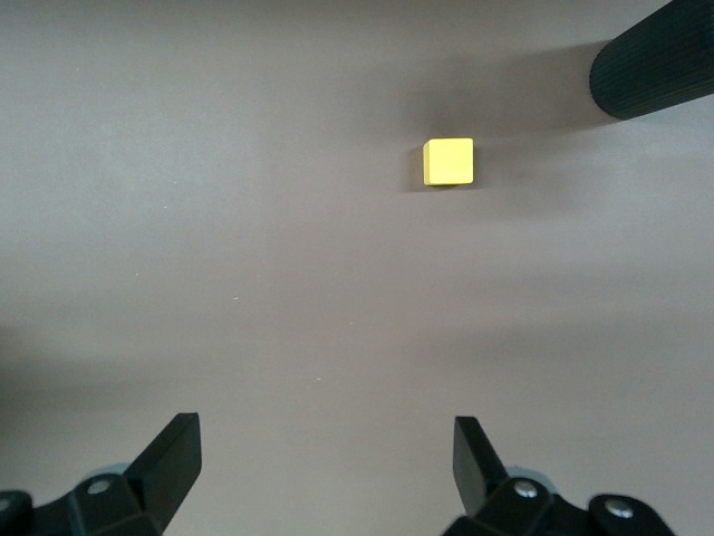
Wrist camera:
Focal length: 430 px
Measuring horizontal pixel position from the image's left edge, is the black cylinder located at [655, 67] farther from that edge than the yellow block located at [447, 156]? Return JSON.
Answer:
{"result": "yes"}
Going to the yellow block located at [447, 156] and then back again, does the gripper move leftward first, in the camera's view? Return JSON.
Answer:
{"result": "no"}
